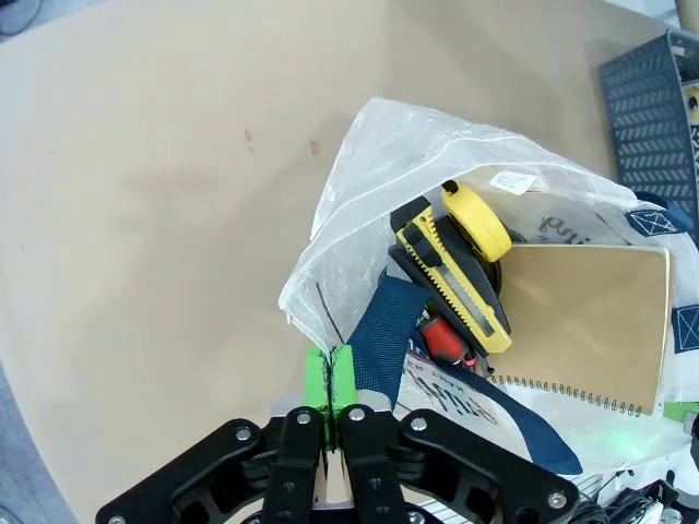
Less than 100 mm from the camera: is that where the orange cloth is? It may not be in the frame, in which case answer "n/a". n/a
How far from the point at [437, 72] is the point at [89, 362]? 438 mm
